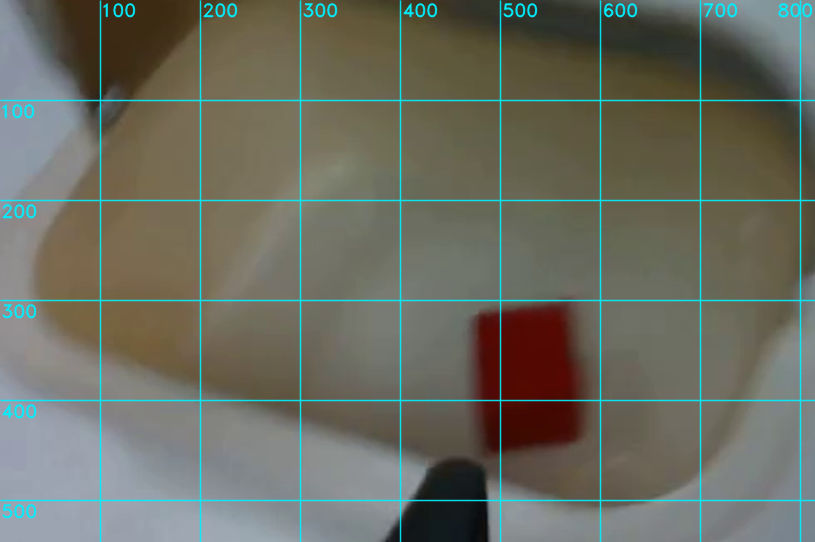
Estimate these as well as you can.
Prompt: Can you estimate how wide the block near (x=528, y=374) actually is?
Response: ~50 mm

